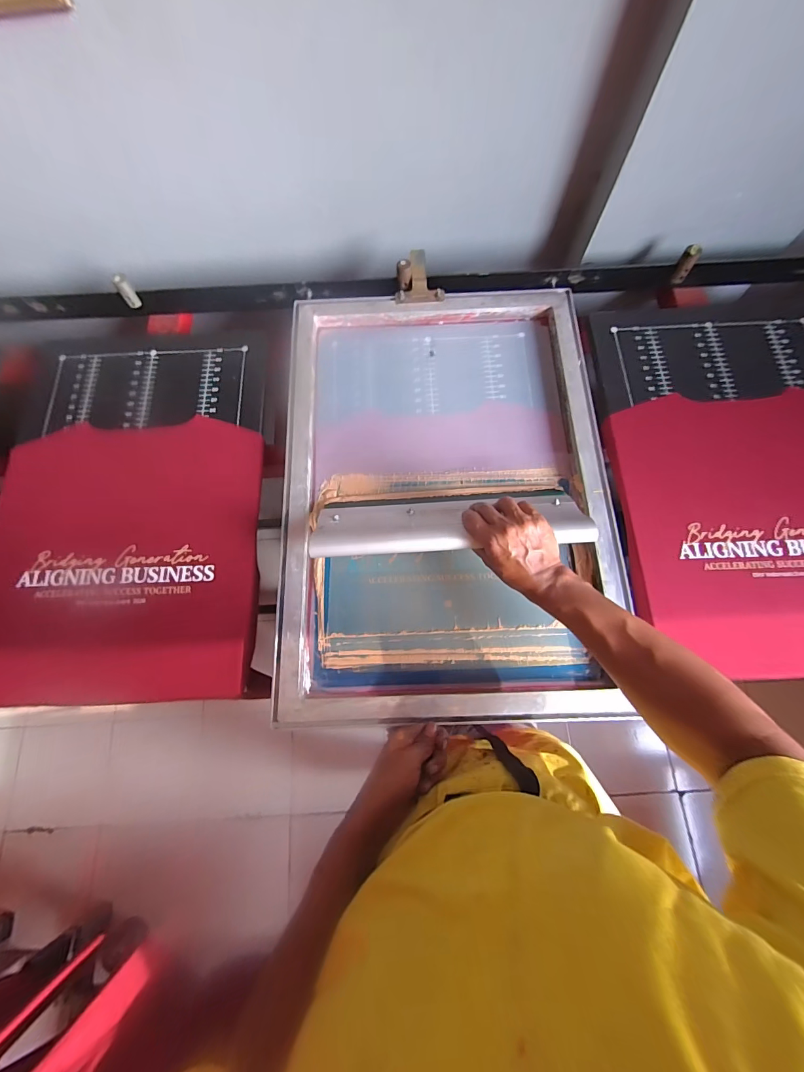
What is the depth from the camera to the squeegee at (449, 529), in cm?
51.7
